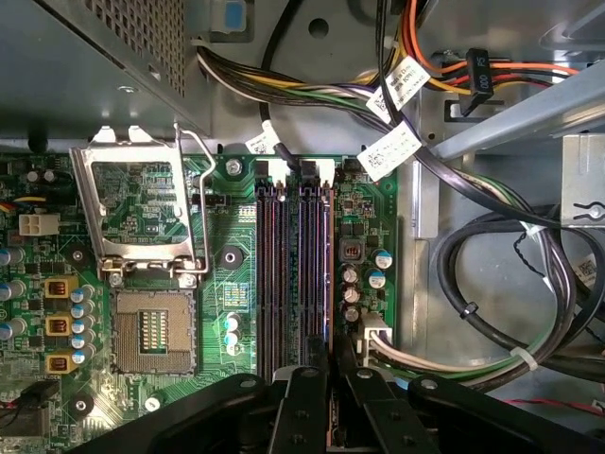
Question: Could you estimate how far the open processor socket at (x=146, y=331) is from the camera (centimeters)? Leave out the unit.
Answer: 18.2

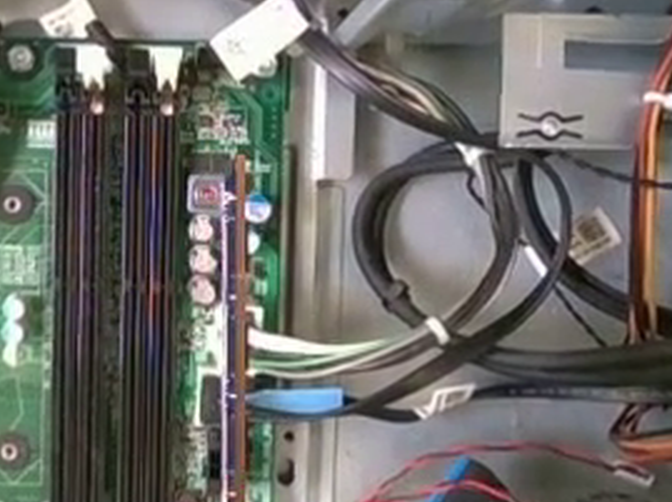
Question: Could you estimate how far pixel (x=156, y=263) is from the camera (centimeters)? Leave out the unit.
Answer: 28.5

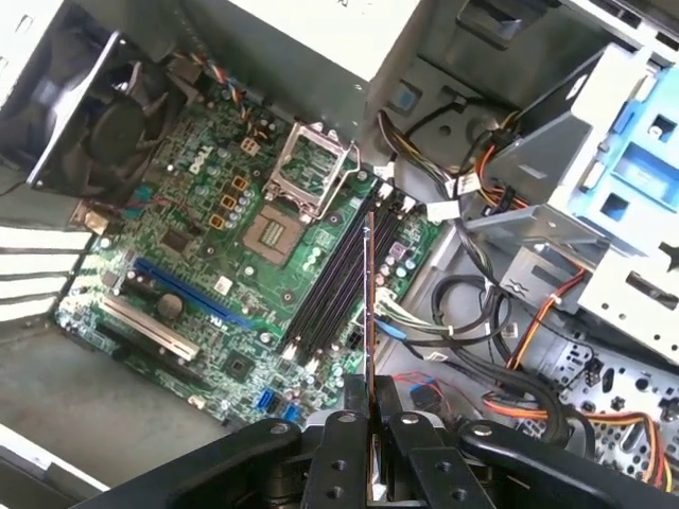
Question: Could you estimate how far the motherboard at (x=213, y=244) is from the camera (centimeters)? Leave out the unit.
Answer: 35.0

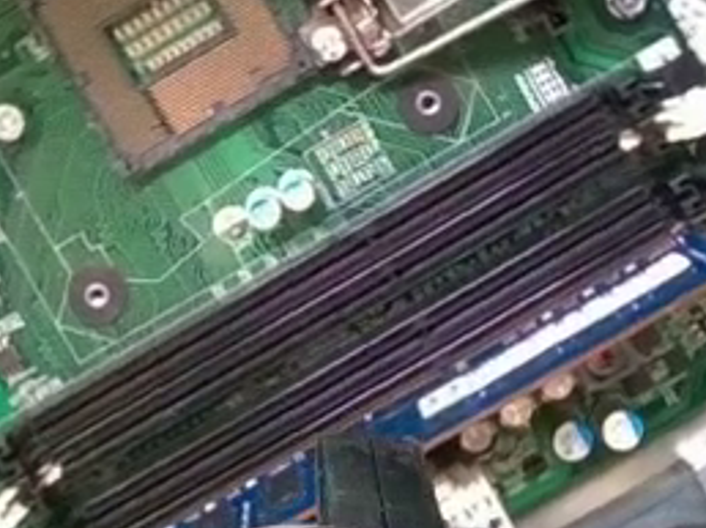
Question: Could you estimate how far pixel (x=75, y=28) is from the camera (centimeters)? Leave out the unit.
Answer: 20.2

